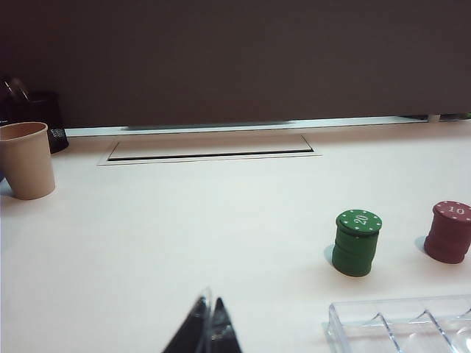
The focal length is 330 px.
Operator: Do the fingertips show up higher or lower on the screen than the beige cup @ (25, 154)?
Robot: lower
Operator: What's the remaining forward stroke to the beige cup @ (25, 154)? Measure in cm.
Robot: ~33.0 centimeters
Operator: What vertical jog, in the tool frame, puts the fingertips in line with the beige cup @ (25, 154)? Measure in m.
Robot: down: 0.107 meters
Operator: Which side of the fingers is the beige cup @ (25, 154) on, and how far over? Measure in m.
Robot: left: 0.276 meters
